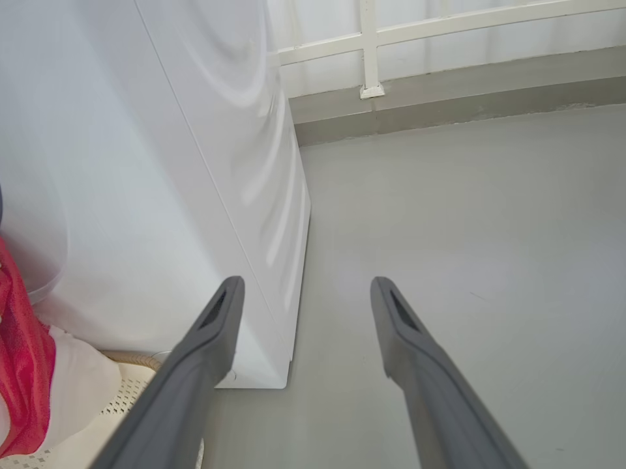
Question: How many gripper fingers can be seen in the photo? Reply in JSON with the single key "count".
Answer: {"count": 2}

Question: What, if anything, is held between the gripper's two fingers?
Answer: The gripper is holding nothing; its fingers are open and empty.

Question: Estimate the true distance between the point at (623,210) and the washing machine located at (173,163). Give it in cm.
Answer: 61.1

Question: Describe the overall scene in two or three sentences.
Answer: A large white appliance that looks like a washing machine stands on a smooth grey floor, with a pale railing and a low ledge behind it. At the lower left, red and white fabric sits in or over a cream-coloured basket with small holes. Two dark grey gripper fingers reach in from the bottom of the view.

